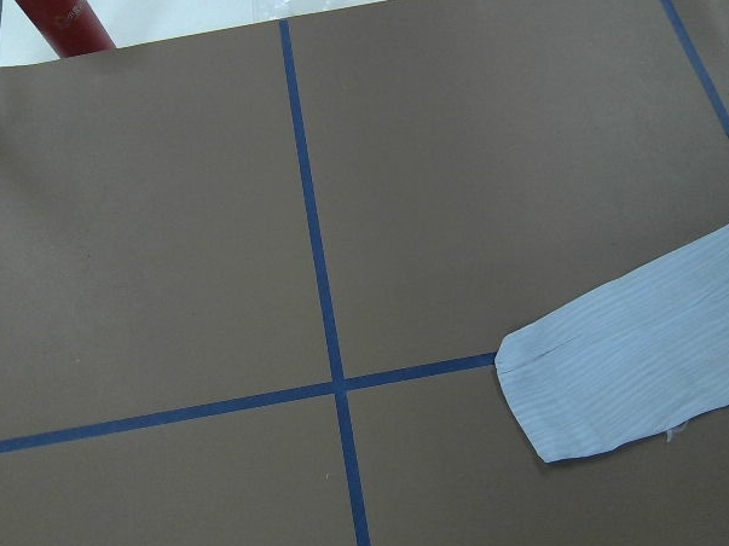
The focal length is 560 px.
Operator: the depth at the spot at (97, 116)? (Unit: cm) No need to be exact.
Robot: About 58 centimeters.
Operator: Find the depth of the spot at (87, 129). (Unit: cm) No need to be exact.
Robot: About 57 centimeters.
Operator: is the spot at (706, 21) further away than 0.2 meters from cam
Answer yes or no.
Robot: Yes.
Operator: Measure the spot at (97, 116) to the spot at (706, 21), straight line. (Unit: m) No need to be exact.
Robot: About 0.63 meters.
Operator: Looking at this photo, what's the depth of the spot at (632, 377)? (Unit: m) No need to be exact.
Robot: About 0.46 meters.
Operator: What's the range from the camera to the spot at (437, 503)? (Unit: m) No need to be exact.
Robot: About 0.43 meters.
